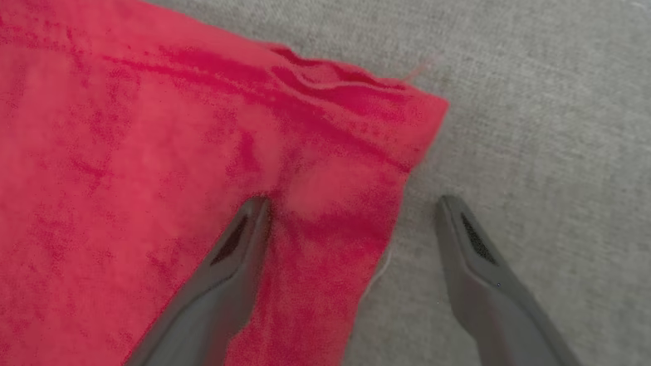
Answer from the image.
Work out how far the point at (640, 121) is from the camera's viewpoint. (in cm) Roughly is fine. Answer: Approximately 12 centimetres
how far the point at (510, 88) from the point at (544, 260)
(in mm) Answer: Approximately 53 millimetres
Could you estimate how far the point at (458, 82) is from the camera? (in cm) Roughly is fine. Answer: Approximately 13 centimetres
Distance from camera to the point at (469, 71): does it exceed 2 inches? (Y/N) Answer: Y
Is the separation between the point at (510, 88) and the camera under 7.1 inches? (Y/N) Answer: Y
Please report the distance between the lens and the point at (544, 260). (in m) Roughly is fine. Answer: Approximately 0.12 metres
